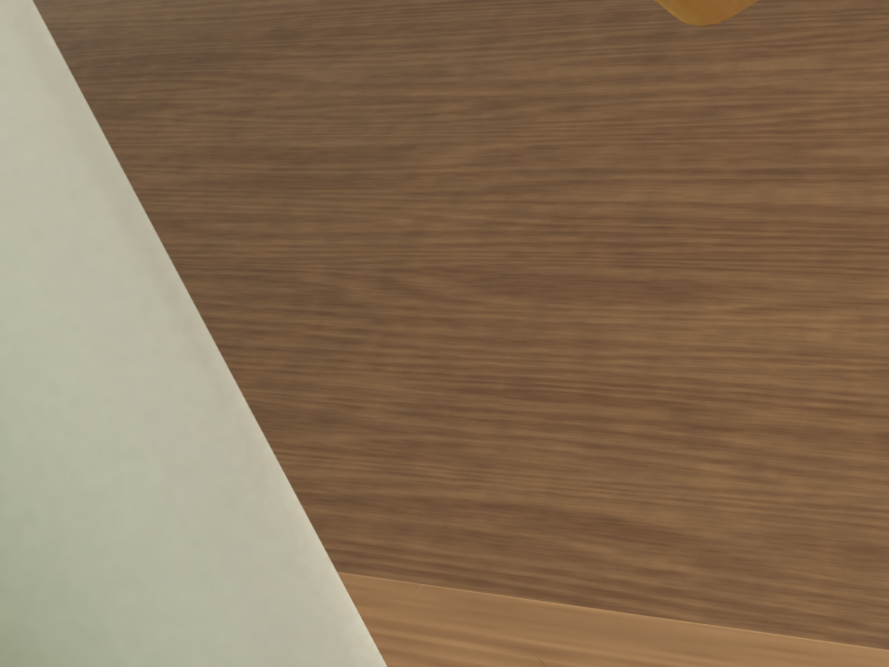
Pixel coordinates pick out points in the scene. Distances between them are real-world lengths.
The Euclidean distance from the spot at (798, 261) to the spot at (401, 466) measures 58cm.
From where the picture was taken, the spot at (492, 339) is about 212cm away.
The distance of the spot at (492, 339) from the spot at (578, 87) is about 58cm.
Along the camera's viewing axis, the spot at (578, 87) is 250cm out.
